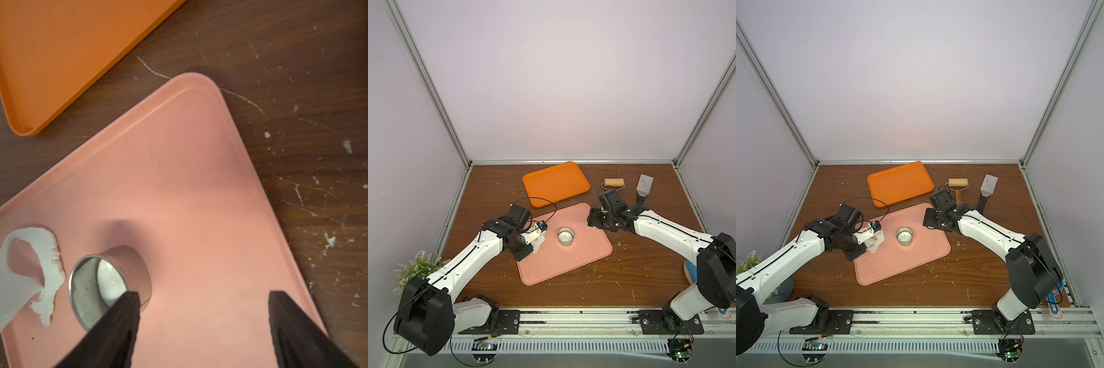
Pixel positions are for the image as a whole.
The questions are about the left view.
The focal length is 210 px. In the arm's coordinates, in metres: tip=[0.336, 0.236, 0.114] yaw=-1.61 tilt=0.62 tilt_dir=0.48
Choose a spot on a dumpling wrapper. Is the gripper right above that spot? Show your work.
Dumpling wrapper: at (110, 281)
Spot straight below the gripper: (225, 252)
Error right in the picture ≈ -0.118 m
Error up in the picture ≈ -0.036 m
Picture right, in the arm's axes = (cos(yaw), sin(yaw)) = (cos(-1.61), sin(-1.61)) = (-0.039, -0.999)
Picture up, in the arm's axes = (-sin(yaw), cos(yaw)) = (0.999, -0.039)
Move = error right × picture right + error up × picture up = -0.118 × (-0.039, -0.999) + (-0.036) × (0.999, -0.039) = (-0.031, 0.119) m
Target = tip + move = (0.336, 0.236) + (-0.031, 0.119) = (0.305, 0.355) m
Distance to move = √((-0.031)² + 0.119²) = 0.123 m
Lined up (within 0.02 m)? 0.123 ≥ 0.02, so no
